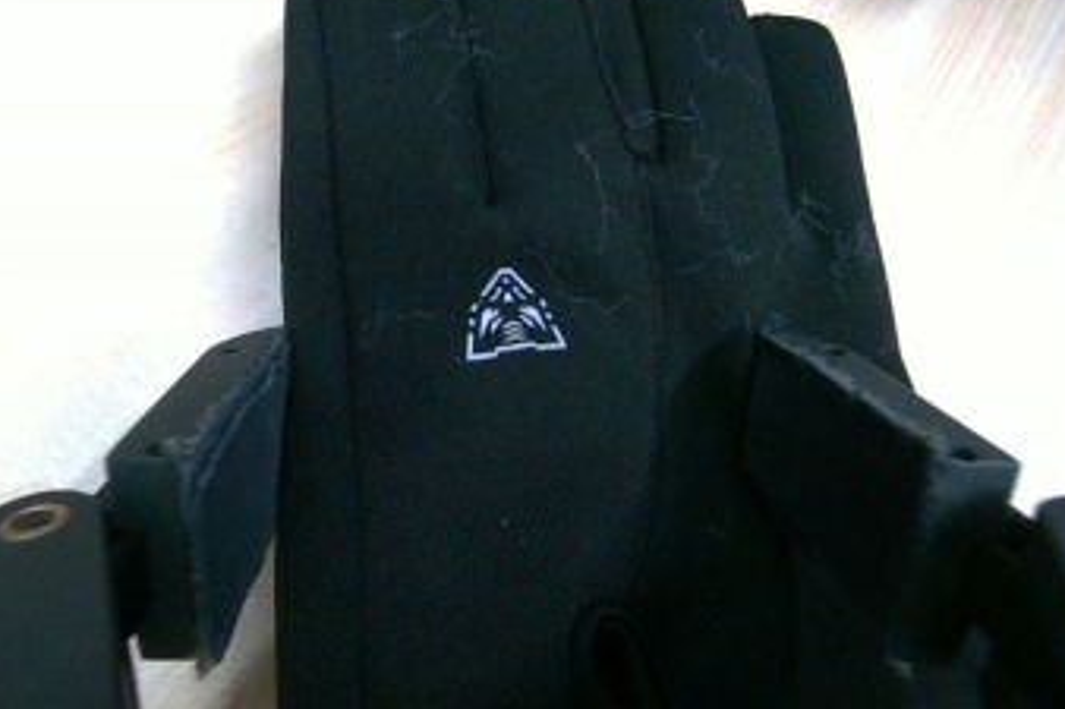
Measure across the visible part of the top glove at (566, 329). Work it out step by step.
Actual span ≈ 9.2 cm
Opposite edges: (291, 329), (893, 329)
Apparent span = 893 - 291 = 602 px
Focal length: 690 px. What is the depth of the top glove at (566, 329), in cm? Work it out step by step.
Depth = focal length × actual span / apparent span = 690 × 9.2 / 602 = 10.5 cm
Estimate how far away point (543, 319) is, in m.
0.10
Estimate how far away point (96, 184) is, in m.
0.13
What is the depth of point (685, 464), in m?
0.10
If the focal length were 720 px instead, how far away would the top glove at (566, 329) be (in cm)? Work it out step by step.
Depth = focal length × actual span / apparent span = 720 × 9.2 / 602 = 11.0 cm
